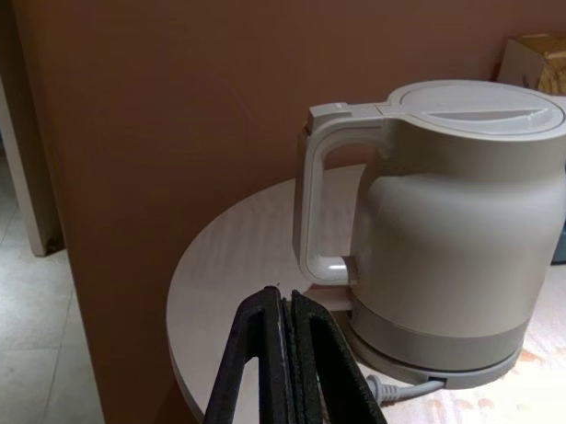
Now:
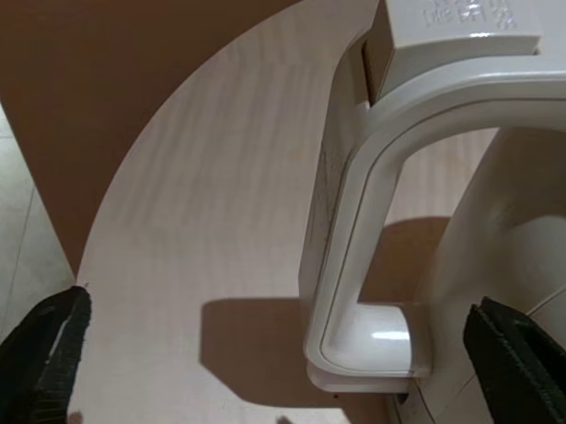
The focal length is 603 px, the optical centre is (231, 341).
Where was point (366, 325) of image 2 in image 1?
[326, 262]
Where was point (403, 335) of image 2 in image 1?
[343, 266]
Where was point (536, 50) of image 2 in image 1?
[355, 117]
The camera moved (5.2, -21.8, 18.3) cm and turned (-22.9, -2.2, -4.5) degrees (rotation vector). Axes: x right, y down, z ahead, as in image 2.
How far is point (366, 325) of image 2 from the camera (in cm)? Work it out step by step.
In image 1: (326, 262)
Lens distortion: small
Without the rotation = (326, 262) rotated by (22.9, 2.2, 4.5) degrees = (383, -3)
Shift in y = -3 - 325 = -328 px
Pixels from centre = -3 - 341 = -344 px
Depth = (focal length * move down - pixels from centre * move ahead) / shift = (603 * (-21.8) - (-344) * 18.3) / (-328) = (-13145.4 - (-6295.2)) / (-328) = -6850.2 / (-328) = 20.9 cm
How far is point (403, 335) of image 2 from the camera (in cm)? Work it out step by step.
In image 1: (343, 266)
Lens distortion: small
Without the rotation = (343, 266) rotated by (22.9, 2.2, 4.5) degrees = (402, 4)
Shift in y = 4 - 335 = -331 px
Pixels from centre = 4 - 341 = -337 px
Depth = (focal length * move down - pixels from centre * move ahead) / shift = (603 * (-21.8) - (-337) * 18.3) / (-331) = (-13145.4 - (-6167.1)) / (-331) = -6978.3 / (-331) = 21.1 cm
